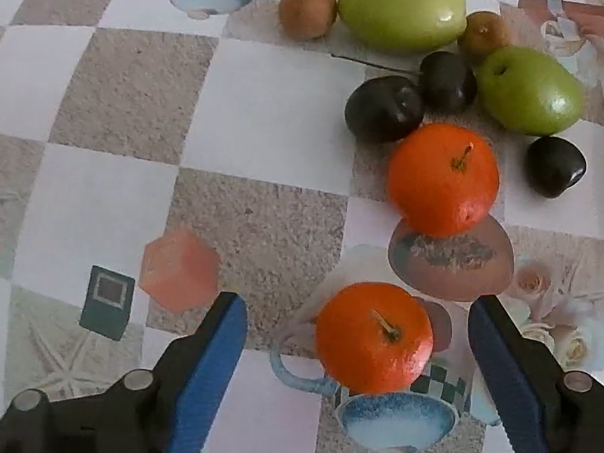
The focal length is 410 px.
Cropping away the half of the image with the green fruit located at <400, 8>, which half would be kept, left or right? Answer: Left
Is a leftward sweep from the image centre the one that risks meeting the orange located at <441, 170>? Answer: No
